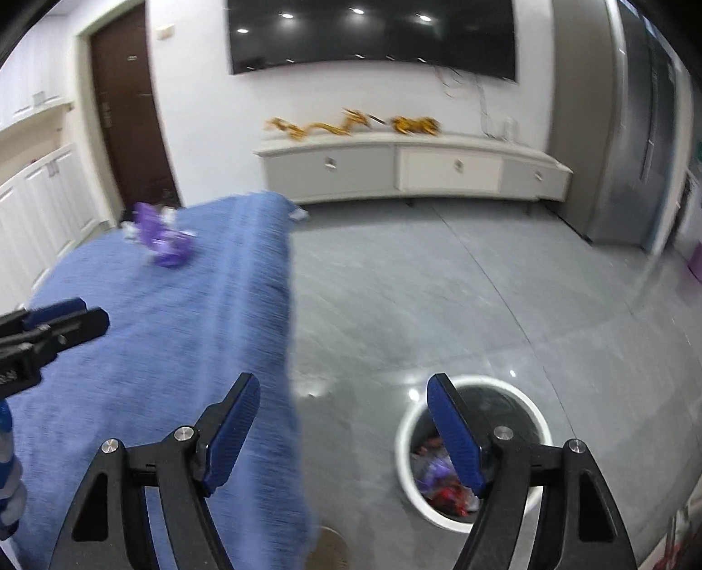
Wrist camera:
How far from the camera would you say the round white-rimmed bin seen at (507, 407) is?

38.3 cm

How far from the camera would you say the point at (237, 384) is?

9.6 cm

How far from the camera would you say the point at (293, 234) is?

130.2 cm

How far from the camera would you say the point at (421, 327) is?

84.3 cm

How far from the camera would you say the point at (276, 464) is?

14.8 cm

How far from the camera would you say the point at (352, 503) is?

45.7 cm

